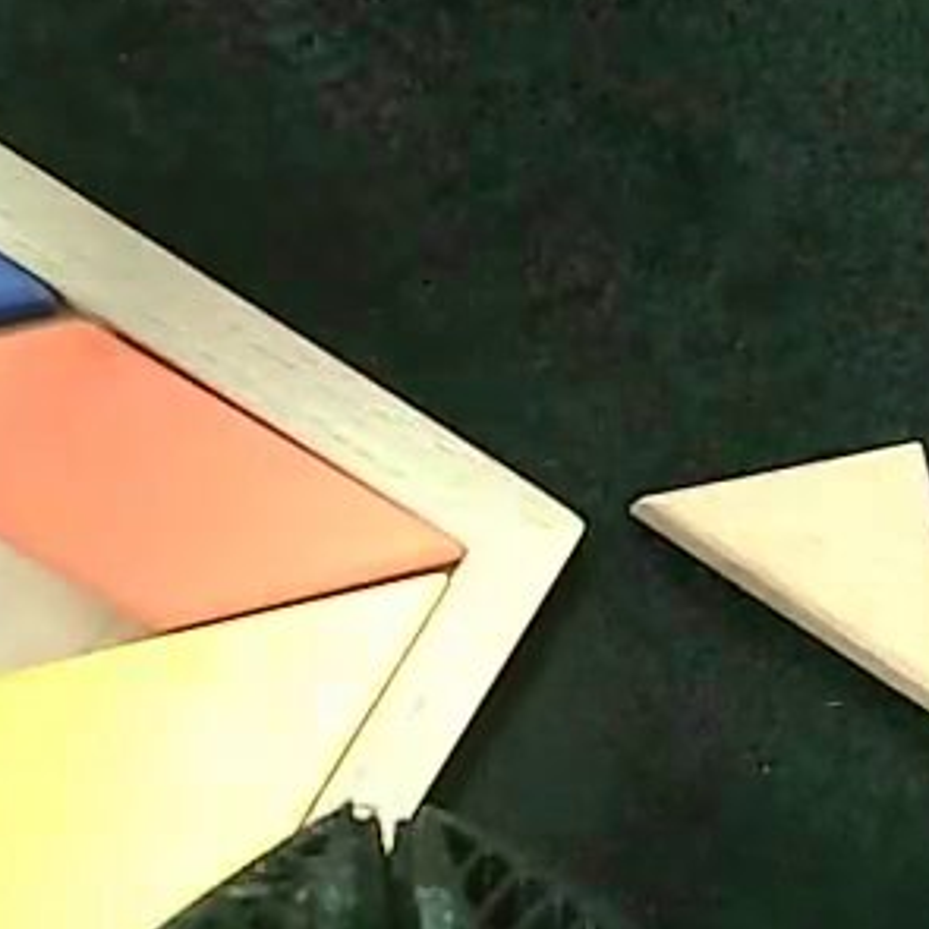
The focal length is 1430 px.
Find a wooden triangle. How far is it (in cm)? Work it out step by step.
Position in the image: (836, 574)
Edge pixels: (804, 626), (921, 451)
Size in pixels = √((921 - 804)² + (626 - 451)²) = 211 px
True size ≈ 2.5 cm
Distance from the camera = focal length · true size / size in pixels = 1430 · 2.5 / 211 = 16.9 cm
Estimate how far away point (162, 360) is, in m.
0.161
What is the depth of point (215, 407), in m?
0.161
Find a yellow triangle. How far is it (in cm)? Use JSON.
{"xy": [111, 810], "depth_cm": 15.6}
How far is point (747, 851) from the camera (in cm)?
17.2
